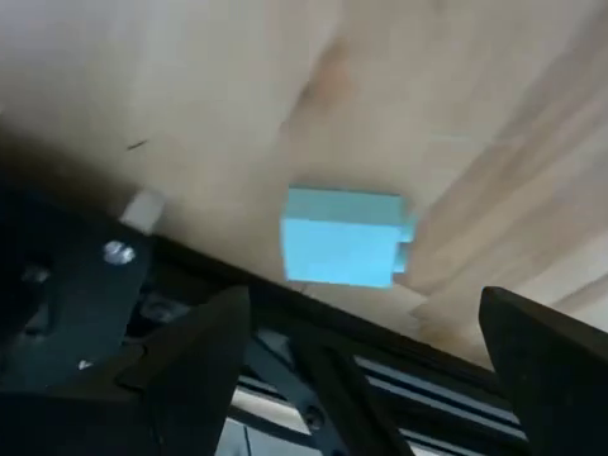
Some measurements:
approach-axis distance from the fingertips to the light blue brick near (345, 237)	1.3 in
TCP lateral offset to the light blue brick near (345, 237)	0.2 in left
